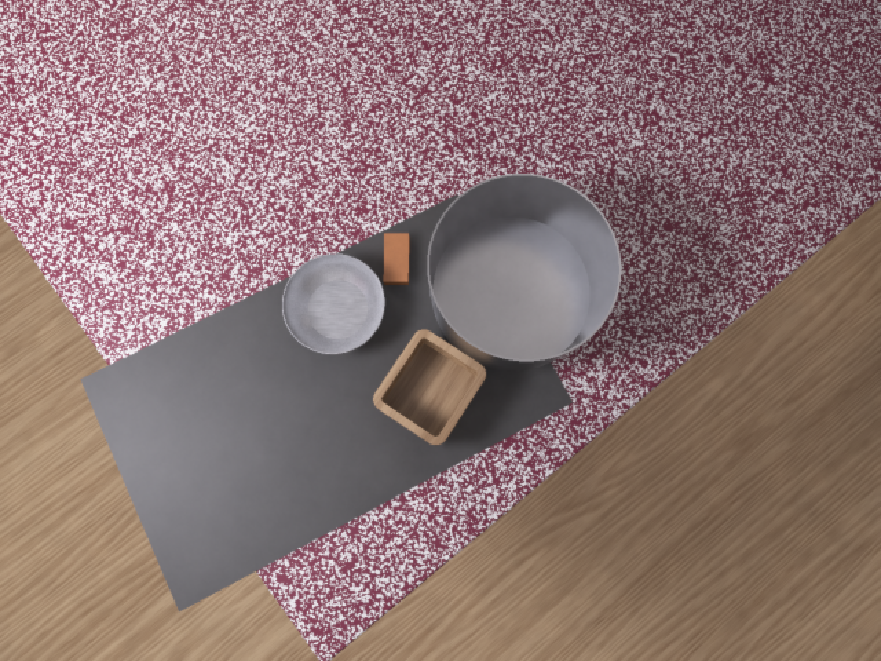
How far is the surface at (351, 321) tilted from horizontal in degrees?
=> 0
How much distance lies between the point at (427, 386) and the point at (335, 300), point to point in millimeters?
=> 143
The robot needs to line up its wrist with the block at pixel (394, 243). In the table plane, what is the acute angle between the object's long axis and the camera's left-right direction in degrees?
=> 90
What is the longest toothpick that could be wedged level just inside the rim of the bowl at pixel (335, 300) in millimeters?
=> 109
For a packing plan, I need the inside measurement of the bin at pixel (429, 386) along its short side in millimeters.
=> 70
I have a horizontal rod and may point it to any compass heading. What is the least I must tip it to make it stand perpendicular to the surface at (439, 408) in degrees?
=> 90
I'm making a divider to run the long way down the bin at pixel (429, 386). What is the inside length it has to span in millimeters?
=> 80
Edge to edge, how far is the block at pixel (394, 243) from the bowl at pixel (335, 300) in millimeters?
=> 10
